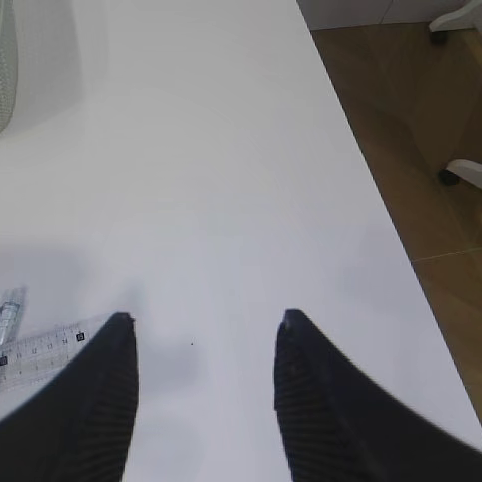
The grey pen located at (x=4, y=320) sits 10 inches from the gripper's fingertips.
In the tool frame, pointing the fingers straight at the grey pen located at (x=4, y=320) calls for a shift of 5 inches to the left and 5 inches down.
